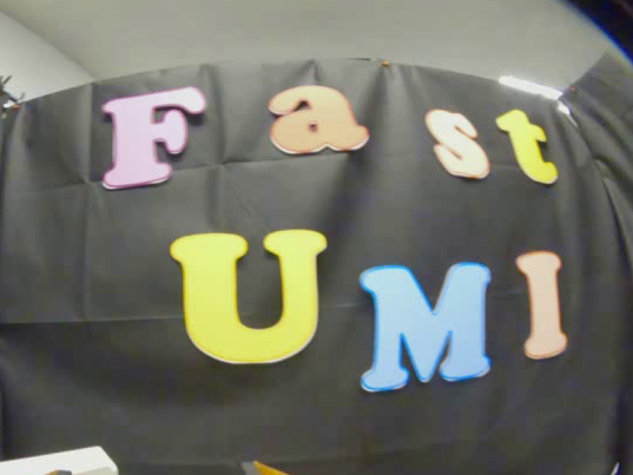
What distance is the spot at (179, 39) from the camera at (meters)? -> Estimated at 2.191 meters.
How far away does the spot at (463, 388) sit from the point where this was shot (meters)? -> About 0.855 meters.
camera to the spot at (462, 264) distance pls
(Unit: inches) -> Around 37.1 inches.
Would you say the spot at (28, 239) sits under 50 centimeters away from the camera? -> No
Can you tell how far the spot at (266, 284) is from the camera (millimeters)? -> It's 849 millimeters away.
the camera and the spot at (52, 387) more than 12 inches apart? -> Yes
